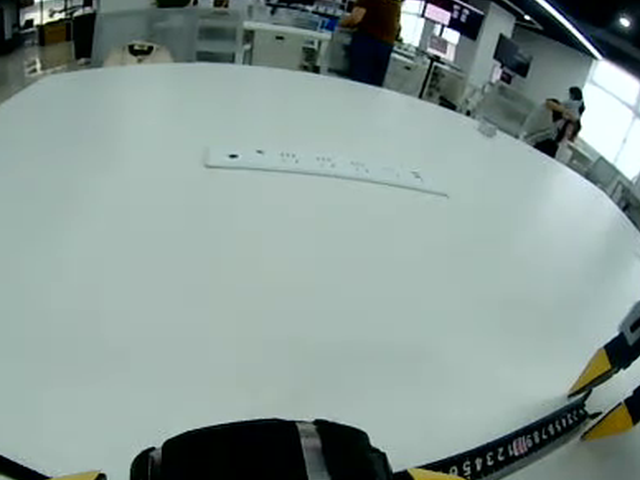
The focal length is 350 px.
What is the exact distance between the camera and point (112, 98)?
48.5cm

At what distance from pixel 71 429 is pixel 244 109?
0.484 meters

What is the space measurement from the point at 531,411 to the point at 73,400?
11.66 inches

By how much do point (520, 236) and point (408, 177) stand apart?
0.560ft

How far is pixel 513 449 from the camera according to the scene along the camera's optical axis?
16.2cm

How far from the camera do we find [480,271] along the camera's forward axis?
31.6cm

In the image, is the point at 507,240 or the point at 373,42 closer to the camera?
the point at 507,240

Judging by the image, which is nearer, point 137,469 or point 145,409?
point 137,469

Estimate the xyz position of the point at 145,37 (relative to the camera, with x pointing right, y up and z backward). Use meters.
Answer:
(-0.657, 0.882, -1.147)

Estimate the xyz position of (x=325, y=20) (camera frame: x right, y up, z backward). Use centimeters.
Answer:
(21.9, 339.5, -463.1)

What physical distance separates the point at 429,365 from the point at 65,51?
576.8 cm

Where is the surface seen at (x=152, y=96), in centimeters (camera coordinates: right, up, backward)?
(-26.3, 25.2, -50.3)

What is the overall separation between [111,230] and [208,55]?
2672 millimetres

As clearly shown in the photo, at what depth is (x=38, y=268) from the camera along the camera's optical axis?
188mm

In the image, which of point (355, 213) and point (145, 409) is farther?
point (355, 213)

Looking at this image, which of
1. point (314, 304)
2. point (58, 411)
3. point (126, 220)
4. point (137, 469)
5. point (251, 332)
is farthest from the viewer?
point (126, 220)

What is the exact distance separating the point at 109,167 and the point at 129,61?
1164mm

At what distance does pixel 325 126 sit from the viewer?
51.6 centimetres

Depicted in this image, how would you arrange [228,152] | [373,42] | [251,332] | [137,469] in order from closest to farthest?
1. [137,469]
2. [251,332]
3. [228,152]
4. [373,42]

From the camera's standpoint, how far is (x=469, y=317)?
0.846 ft

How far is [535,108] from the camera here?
8.815 feet

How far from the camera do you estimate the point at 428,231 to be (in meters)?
0.343

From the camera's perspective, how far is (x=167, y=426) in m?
0.138
